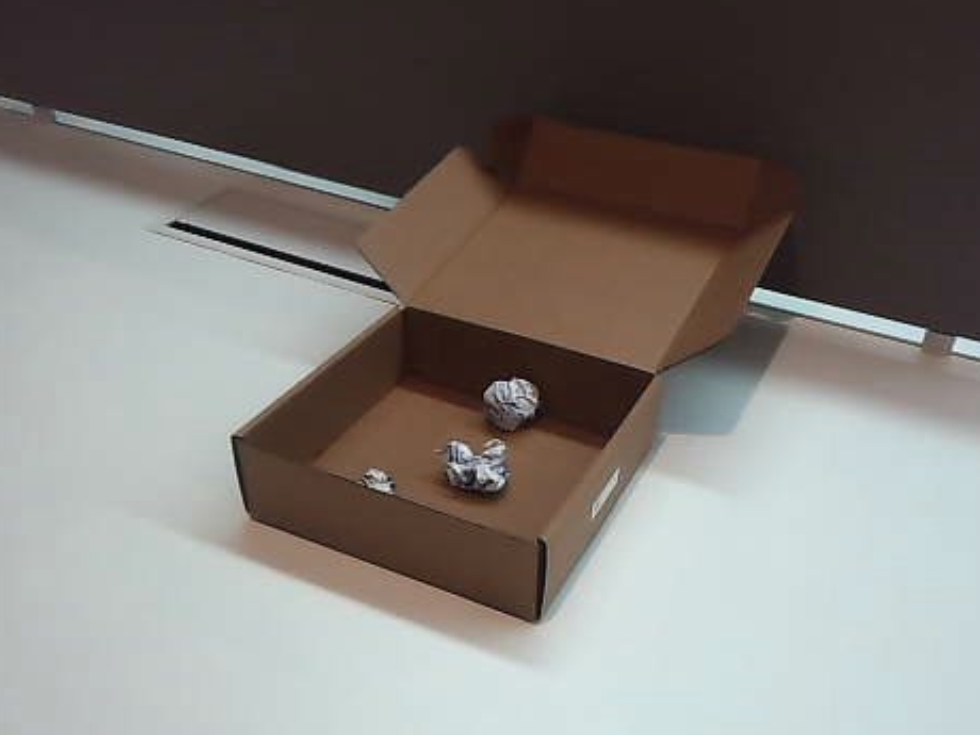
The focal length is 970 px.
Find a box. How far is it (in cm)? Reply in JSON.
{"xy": [578, 265], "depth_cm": 73.4}
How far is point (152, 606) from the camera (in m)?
0.545
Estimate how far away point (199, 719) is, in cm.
48.5
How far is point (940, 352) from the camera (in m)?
0.789
